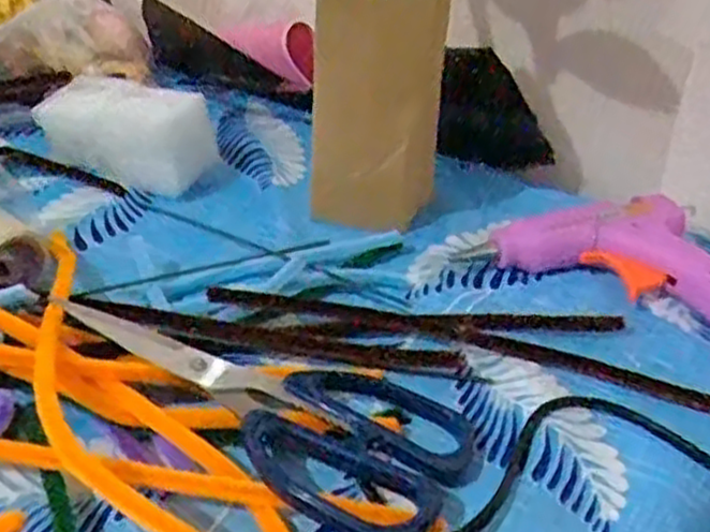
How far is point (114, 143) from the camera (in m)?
0.47
